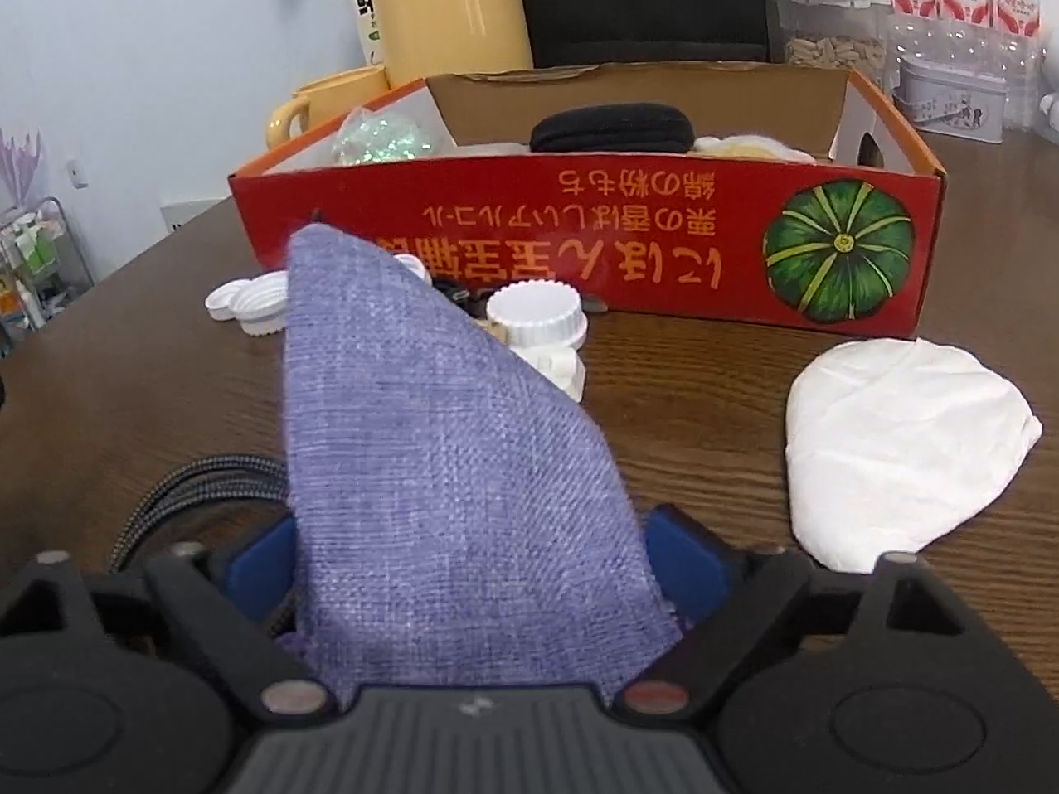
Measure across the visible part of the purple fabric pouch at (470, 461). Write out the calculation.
True size: about 7.0 cm
Edges: (287, 463), (613, 460)
Size in the image = sqrt((613 - 287)^2 + (463 - 460)^2) = 326 px
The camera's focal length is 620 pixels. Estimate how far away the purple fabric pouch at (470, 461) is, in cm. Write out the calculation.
Distance = focal length * true size / size in the image = 620 * 7.0 / 326 = 13.3 cm
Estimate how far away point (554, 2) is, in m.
0.56
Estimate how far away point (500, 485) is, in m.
0.12
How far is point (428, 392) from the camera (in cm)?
13.2
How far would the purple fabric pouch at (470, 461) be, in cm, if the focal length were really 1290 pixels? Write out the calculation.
Distance = focal length * true size / size in the image = 1290 * 7.0 / 326 = 27.7 cm
